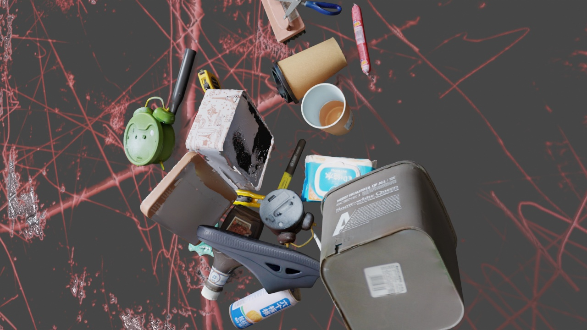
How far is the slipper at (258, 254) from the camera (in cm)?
75.4
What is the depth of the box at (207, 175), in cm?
76.9
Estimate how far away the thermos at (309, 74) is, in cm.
81.8
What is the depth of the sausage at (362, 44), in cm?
81.9
